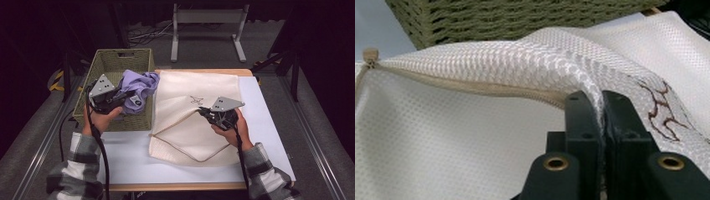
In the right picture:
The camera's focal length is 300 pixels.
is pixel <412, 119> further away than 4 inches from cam Yes
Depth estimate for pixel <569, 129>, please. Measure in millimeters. 81
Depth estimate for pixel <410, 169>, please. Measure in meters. 0.223
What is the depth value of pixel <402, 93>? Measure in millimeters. 239
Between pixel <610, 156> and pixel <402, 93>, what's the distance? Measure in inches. 7.8
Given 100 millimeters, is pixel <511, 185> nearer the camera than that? No
